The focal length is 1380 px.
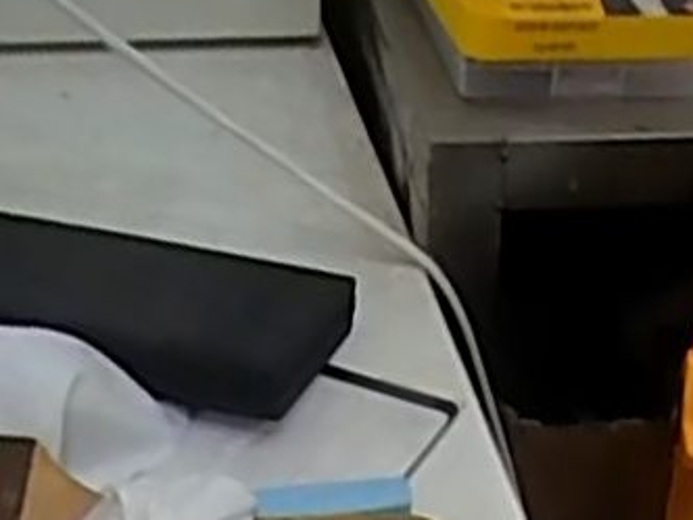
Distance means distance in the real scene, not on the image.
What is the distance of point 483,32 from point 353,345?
0.13m

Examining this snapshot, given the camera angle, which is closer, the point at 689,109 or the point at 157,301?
the point at 157,301

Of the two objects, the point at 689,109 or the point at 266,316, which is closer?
the point at 266,316

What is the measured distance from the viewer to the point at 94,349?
41.5 centimetres

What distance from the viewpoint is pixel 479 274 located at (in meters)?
0.53

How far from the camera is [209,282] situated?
46.7 cm

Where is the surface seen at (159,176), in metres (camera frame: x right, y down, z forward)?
(-0.077, -0.035, 0.590)

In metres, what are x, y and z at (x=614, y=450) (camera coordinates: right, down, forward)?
(0.110, 0.078, 0.562)

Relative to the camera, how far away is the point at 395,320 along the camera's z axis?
0.50 metres

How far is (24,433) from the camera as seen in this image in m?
0.39

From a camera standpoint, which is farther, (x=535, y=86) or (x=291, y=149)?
(x=291, y=149)

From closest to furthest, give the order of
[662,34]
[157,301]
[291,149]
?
[157,301] → [662,34] → [291,149]

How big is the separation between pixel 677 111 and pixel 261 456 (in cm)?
23.0

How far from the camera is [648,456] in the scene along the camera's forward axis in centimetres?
56.1

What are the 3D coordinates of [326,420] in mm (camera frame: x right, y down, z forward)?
(-6, 50, 441)

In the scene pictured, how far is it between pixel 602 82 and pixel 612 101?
0.01 meters

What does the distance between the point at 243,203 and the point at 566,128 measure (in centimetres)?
13.6

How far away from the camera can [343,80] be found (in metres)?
0.68

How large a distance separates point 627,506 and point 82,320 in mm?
252

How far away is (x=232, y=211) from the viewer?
567mm

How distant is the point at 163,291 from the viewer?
455mm

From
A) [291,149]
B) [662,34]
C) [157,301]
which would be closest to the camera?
[157,301]

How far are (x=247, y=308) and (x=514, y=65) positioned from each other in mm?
144
